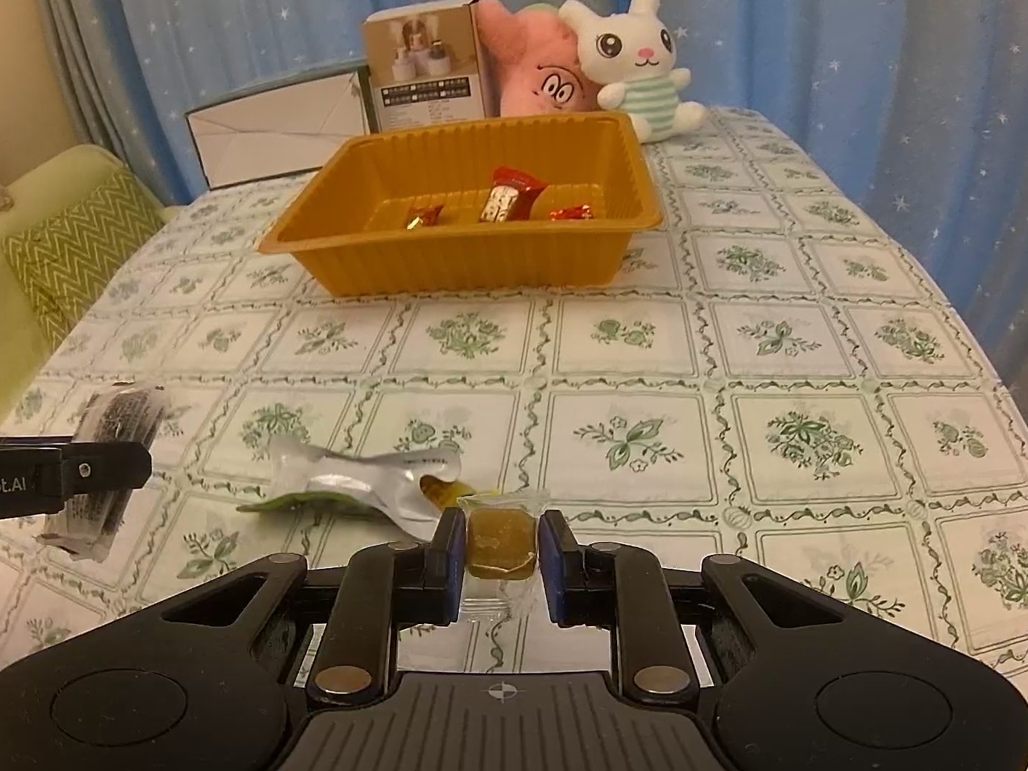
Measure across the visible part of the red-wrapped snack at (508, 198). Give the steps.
True size ≈ 3.5 cm
Edge pixels: (489, 192), (531, 206)
Apparent size = √((531 − 489)² + (206 − 192)²) = 44 px
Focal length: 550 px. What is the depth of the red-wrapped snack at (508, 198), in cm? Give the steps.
Distance = focal length × true size ÷ apparent size = 550 × 3.5 ÷ 44 = 43.8 cm
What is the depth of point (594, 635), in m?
0.20
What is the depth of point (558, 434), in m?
0.28
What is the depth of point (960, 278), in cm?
72.0
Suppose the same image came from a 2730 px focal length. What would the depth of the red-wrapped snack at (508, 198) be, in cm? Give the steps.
Distance = focal length × true size ÷ apparent size = 2730 × 3.5 ÷ 44 = 217.2 cm
